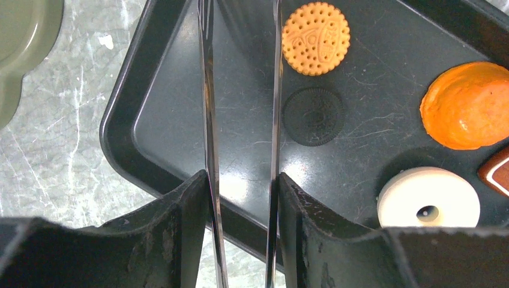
1. If the gripper must move toward the dark disc, should it shift left or right in the camera image?
(1) right
(2) left
1
2. If the black tray at [418, 36] must end up exactly halfway across the photo, which way does it travel, right or left?
(1) left
(2) right
1
